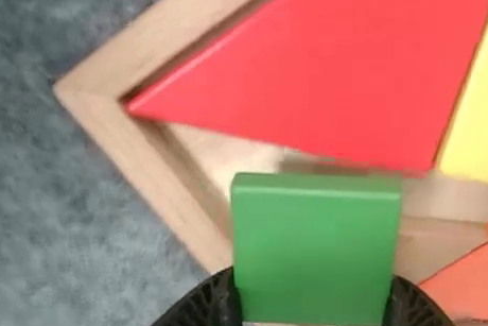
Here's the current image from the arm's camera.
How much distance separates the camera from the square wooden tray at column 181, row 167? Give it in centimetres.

Around 11.5 centimetres.

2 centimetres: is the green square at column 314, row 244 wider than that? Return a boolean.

True

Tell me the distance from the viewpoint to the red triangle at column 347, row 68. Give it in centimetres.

9.8 centimetres or so.

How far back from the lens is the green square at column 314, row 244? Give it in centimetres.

It's 10.9 centimetres away.

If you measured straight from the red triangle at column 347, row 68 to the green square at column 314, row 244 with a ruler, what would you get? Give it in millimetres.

Around 39 millimetres.

